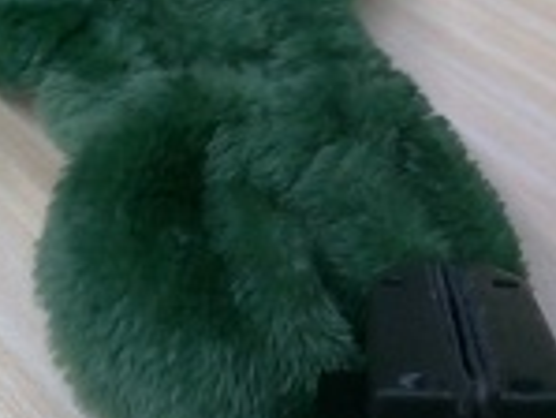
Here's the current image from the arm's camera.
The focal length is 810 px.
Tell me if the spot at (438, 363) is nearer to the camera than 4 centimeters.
no
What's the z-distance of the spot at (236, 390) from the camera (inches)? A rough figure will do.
4 inches
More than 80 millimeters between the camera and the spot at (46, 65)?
yes
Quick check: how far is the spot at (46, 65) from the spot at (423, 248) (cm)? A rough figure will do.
8 centimeters
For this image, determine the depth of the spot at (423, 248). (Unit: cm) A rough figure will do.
11 centimeters
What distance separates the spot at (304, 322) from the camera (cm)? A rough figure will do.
9 centimeters
